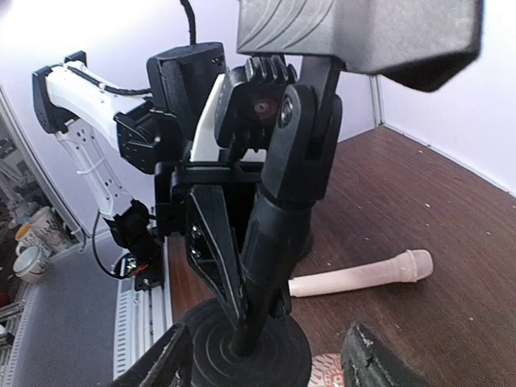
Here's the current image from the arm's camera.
Q1. Guess how far the cream microphone located at (411, 266) is from the lens. Tell me briefly.
A1. Maybe 340 millimetres.

Q2. how far sideways is the cream microphone located at (411, 266) from the tool tip
Tell me briefly.
A2. From here, 211 millimetres right.

